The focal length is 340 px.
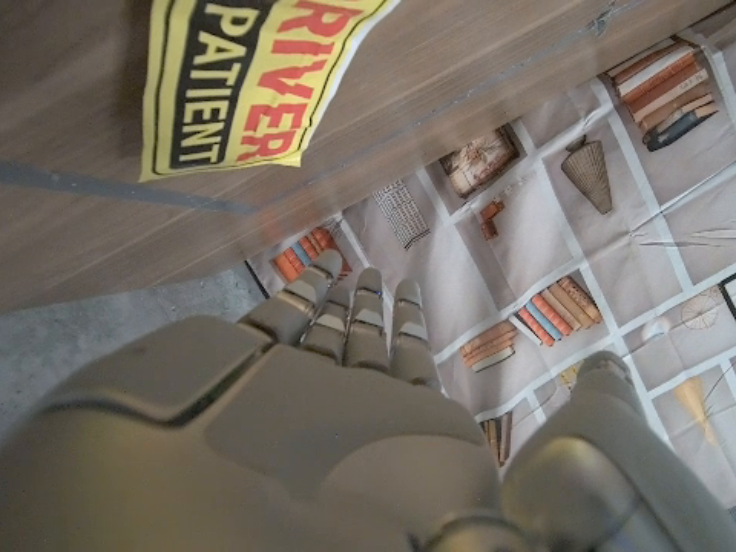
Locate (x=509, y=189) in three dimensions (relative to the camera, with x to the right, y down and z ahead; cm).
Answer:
(26.6, -14.8, 60.4)

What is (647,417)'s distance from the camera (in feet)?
1.97

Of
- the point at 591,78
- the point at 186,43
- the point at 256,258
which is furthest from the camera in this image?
the point at 256,258

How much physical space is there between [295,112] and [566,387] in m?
0.68

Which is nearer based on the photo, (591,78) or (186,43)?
(186,43)

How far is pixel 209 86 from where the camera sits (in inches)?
6.88

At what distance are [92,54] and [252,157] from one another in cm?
9.6

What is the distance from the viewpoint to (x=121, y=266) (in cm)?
40.1

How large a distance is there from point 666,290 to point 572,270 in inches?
6.92

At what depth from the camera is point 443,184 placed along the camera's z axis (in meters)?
0.64

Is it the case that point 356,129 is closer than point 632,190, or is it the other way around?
point 356,129

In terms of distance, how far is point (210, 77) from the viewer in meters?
0.17

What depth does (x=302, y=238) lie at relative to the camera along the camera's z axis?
721 millimetres

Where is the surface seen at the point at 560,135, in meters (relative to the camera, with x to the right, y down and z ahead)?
(0.347, -0.233, 0.573)

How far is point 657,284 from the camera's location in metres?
0.56

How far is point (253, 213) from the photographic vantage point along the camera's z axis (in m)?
0.43

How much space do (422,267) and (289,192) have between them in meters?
0.33

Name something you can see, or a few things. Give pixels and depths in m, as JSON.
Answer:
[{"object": "sticker", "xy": [236, 77], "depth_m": 0.178}]
